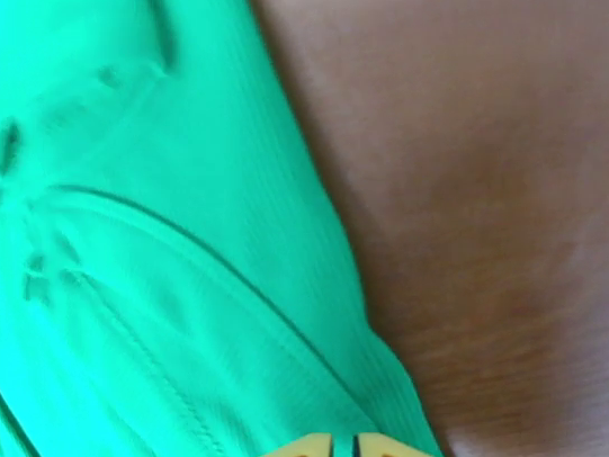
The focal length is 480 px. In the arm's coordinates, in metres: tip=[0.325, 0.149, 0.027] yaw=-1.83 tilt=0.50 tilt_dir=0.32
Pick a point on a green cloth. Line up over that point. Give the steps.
Green cloth: at (141, 316)
Going straight down, the gripper lands at: (376, 420)
Offset right in the image ~ -0.061 m
Offset up in the image ~ 0.019 m
Image right, in the arm's axes = (cos(yaw), sin(yaw)) = (cos(-1.83), sin(-1.83)) = (-0.256, -0.967)
Image up, in the arm's axes = (-sin(yaw), cos(yaw)) = (0.967, -0.256)
Move = offset right * image right + offset up * image up = -0.061 * (-0.256, -0.967) + 0.019 * (0.967, -0.256) = (0.034, 0.054) m
New position = tip + move = (0.325, 0.149) + (0.034, 0.054) = (0.359, 0.203) m
Distance to move = sqrt(0.034**2 + 0.054**2) = 0.064 m
Lined up already (within 0.02 m)? 0.064 >= 0.02, so no
